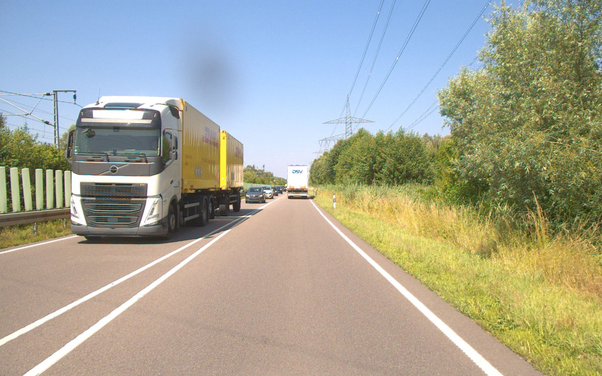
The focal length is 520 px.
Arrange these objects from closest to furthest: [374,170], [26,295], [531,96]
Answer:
[26,295]
[531,96]
[374,170]

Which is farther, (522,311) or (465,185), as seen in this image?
(465,185)

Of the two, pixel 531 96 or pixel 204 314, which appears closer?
pixel 204 314

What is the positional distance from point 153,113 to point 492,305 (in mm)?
11195

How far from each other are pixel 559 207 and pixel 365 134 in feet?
153

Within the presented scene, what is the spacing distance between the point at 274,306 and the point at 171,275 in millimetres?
2974

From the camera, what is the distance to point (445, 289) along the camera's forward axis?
7690 millimetres

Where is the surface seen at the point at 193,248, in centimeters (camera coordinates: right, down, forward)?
(-261, 142, 1277)

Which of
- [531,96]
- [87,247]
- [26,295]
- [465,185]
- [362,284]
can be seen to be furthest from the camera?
[465,185]

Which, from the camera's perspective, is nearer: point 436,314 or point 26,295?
point 436,314

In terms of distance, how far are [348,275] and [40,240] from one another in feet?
32.2

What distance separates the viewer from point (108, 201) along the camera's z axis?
47.7 ft

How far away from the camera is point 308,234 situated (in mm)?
17071

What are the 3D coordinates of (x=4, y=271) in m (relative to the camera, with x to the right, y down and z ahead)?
(-5.45, 1.46, 9.65)

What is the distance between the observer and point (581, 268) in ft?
26.2

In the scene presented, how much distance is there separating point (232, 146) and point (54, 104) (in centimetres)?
1791

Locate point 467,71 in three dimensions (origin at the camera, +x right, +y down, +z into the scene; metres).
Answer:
(5.79, -3.86, 18.12)

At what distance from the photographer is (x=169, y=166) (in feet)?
48.1

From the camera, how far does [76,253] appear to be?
11934mm

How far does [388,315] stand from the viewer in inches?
250

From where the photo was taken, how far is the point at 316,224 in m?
21.0

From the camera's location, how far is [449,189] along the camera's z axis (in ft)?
75.9

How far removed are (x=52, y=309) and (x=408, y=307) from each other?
449 cm
